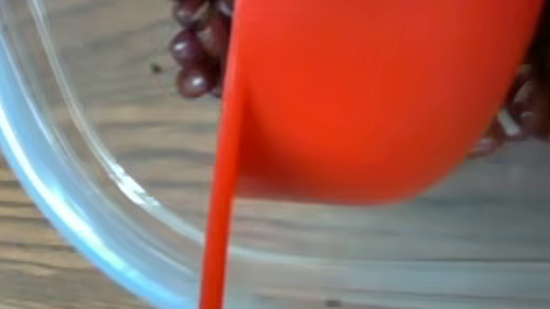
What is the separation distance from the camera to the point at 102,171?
7.43 inches

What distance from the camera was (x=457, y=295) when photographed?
6.41 inches

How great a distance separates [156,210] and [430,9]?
0.379 ft

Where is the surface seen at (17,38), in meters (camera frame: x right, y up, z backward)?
(-0.071, 0.032, -0.182)

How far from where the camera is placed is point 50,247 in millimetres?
209

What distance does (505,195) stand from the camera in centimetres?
15.0

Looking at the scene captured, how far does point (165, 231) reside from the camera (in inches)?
7.42

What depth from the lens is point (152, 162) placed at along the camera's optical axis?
18.1 centimetres

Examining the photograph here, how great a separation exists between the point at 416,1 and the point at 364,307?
0.103m

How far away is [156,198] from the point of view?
0.185 m

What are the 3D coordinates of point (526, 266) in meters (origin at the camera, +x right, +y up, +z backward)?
(0.055, -0.025, -0.154)

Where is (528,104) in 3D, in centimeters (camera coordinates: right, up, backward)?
(3.8, 0.7, -10.7)

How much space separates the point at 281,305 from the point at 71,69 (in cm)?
8.6

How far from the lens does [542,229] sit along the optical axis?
14.9 cm

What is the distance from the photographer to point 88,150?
18.8 cm
